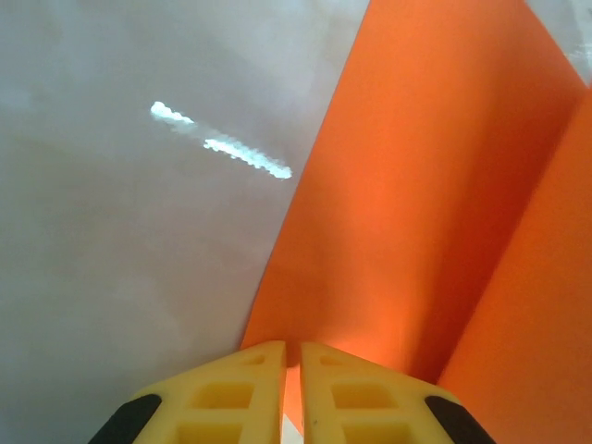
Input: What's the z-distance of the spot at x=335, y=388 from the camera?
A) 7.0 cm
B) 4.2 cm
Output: A) 7.0 cm
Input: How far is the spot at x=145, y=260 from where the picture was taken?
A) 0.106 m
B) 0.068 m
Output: B) 0.068 m
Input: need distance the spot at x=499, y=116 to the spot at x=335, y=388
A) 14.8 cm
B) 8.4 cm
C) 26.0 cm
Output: B) 8.4 cm
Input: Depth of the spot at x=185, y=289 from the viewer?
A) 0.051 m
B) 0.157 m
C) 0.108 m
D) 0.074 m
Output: D) 0.074 m
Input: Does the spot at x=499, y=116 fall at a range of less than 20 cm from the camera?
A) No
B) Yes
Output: B) Yes
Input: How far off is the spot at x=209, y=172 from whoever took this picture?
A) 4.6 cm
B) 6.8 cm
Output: B) 6.8 cm
